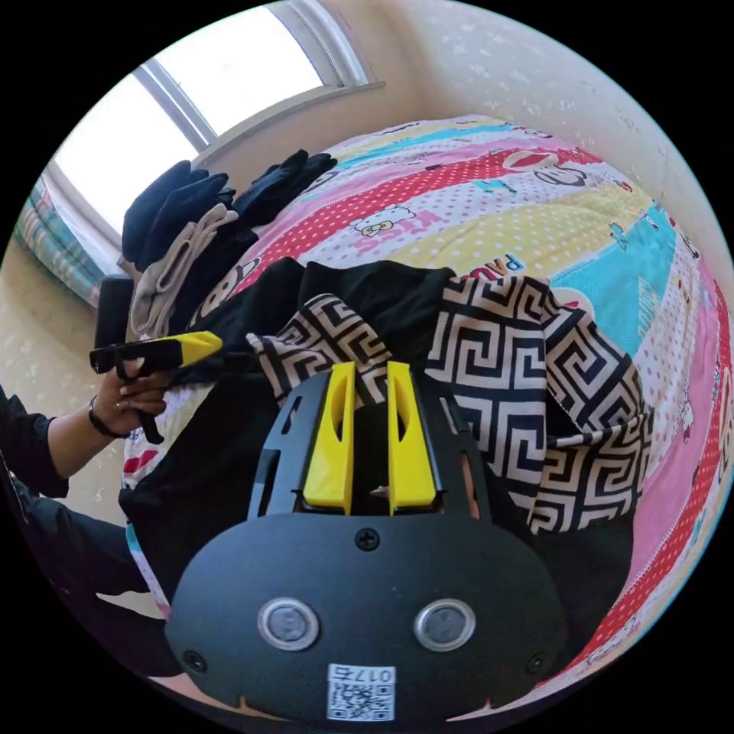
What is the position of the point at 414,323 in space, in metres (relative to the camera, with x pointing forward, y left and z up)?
(0.137, -0.031, 0.034)

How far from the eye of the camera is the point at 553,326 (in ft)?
0.360

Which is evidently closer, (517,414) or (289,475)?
(289,475)

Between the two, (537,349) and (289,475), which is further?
(537,349)

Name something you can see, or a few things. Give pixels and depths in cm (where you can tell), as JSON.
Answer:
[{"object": "bedspread", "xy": [489, 206], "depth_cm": 18.0}, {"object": "black long-sleeve shirt", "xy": [229, 459]}]

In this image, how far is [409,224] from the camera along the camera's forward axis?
198 mm

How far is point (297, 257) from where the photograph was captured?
0.243 metres

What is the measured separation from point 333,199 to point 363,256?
200 millimetres

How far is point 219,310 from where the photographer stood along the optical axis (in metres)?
0.253

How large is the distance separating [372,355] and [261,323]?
12.5 centimetres

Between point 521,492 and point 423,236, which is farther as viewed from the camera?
point 423,236

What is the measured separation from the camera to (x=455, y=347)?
0.420 ft

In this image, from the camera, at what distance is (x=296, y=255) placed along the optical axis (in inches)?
9.71

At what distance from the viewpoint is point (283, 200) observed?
345 millimetres

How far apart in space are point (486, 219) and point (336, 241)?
0.174 m

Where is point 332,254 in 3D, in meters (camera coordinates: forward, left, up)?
(0.218, 0.039, 0.136)

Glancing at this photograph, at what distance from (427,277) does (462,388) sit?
8.6cm

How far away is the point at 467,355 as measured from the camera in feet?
0.410
